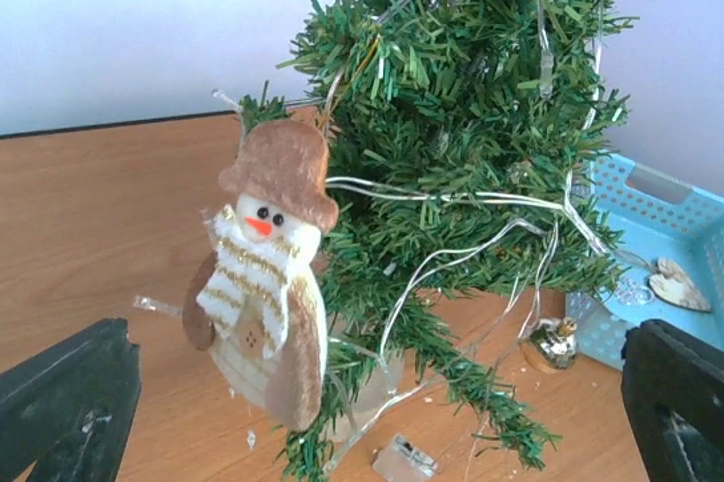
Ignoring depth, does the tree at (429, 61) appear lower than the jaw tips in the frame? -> no
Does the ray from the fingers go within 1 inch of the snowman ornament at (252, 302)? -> no
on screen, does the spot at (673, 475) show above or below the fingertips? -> below
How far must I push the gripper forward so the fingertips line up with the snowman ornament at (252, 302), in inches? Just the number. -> 3.6
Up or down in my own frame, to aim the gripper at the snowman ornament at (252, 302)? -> down
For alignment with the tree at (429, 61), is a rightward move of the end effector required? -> yes
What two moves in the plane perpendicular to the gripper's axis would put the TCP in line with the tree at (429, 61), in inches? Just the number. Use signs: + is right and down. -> [0.8, -0.8]
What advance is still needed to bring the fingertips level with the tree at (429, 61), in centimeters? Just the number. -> 13.7
